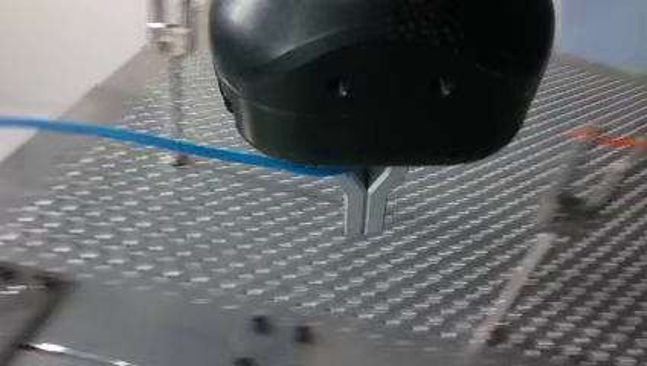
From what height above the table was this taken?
269 mm
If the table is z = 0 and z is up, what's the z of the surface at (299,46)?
239 mm
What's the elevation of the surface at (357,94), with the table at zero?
232 mm
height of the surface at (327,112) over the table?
227 mm
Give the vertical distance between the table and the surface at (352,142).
220 mm
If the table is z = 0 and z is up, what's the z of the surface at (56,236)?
0 mm
